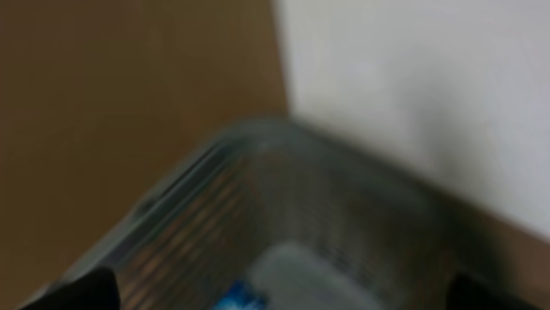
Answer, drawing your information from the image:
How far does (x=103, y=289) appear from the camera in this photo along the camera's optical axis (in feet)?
0.294

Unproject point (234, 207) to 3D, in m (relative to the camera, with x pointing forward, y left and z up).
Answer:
(0.444, 0.052, -0.068)

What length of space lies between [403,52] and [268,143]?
22.4 cm

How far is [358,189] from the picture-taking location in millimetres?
369

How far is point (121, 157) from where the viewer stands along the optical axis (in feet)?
1.461

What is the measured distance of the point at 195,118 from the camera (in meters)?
0.515

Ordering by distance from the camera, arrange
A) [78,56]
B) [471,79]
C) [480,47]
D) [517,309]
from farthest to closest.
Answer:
[471,79] > [480,47] > [78,56] > [517,309]

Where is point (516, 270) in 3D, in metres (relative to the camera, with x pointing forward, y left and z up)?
(0.502, -0.361, -0.173)

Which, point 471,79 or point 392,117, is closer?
point 471,79

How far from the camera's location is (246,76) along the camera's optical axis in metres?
0.563

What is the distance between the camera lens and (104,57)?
15.02 inches

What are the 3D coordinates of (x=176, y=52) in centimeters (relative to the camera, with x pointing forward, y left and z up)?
(44.8, 12.5, 13.0)

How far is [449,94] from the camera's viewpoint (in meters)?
0.458

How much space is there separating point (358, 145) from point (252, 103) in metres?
0.222

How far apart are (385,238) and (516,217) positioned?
28.2 cm

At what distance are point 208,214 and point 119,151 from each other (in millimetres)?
143

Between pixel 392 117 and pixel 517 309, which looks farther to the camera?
pixel 392 117

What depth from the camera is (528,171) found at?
45.6 cm

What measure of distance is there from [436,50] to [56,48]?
0.426m

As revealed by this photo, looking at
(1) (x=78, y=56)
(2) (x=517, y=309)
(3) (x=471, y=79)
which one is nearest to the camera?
(2) (x=517, y=309)

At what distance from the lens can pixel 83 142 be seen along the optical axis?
1.317 ft

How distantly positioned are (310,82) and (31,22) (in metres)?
0.422

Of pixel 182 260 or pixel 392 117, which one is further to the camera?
pixel 392 117
